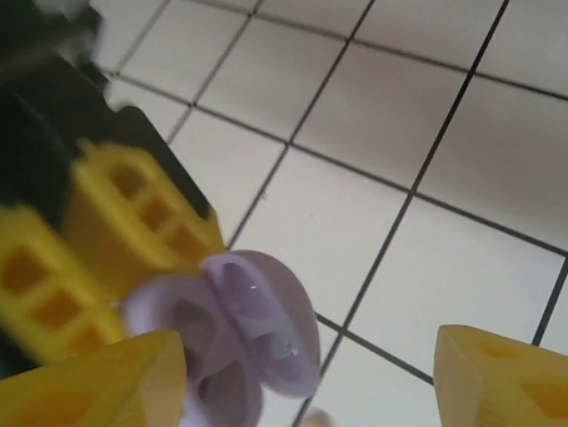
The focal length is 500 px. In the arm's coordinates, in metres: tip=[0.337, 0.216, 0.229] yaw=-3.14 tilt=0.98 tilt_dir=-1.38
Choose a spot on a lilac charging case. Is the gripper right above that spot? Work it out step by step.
Lilac charging case: at (233, 358)
Going straight down, the gripper lands at: (413, 406)
Offset right in the image ≈ -0.028 m
Offset up in the image ≈ 0.004 m
Image right, in the arm's axes = (cos(yaw), sin(yaw)) = (cos(-3.14), sin(-3.14)) = (-1.000, -0.002)
Image up, in the arm's axes = (-sin(yaw), cos(yaw)) = (0.002, -1.000)
Move = offset right * image right + offset up * image up = -0.028 * (-1.000, -0.002) + 0.004 * (0.002, -1.000) = (0.028, -0.004) m
Target = tip + move = (0.337, 0.216) + (0.028, -0.004) = (0.365, 0.212) m
Distance to move = sqrt(0.028^2 + (-0.004)^2) = 0.028 m
Lined up (within 0.02 m)? 0.028 >= 0.02, so no
